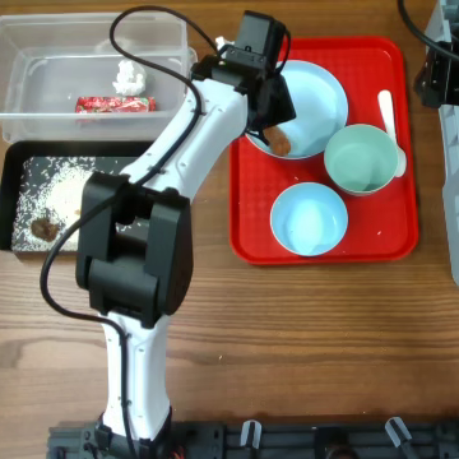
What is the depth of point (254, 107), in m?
0.674
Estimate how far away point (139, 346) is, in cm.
57.8
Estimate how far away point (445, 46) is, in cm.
62.0
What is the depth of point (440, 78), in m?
0.633
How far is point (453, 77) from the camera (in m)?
0.615
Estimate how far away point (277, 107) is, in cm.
83.1
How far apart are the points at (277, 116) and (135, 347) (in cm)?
39.7
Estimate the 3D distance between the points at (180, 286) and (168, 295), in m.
0.028
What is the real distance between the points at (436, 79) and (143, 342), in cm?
41.2
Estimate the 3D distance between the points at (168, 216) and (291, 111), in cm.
38.0
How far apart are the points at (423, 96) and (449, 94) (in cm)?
3.4
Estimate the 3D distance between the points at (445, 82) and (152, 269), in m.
0.355
